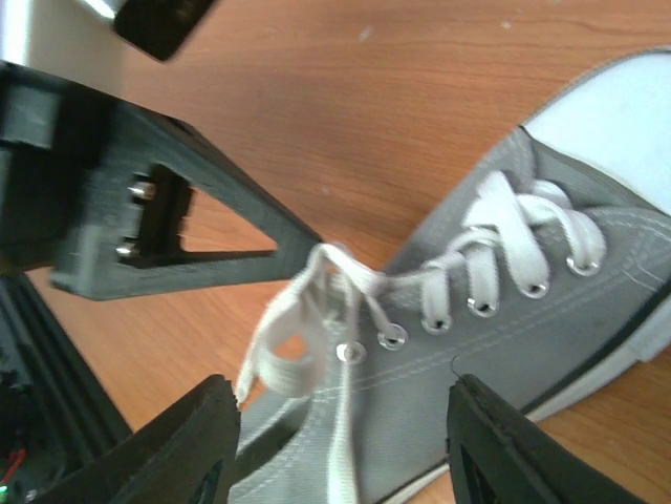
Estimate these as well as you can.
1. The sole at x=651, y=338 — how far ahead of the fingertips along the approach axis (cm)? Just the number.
4
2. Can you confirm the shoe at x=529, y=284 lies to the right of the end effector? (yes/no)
Yes
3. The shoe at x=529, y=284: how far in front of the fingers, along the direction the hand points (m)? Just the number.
0.04
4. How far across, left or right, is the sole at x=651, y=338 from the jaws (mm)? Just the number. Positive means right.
100
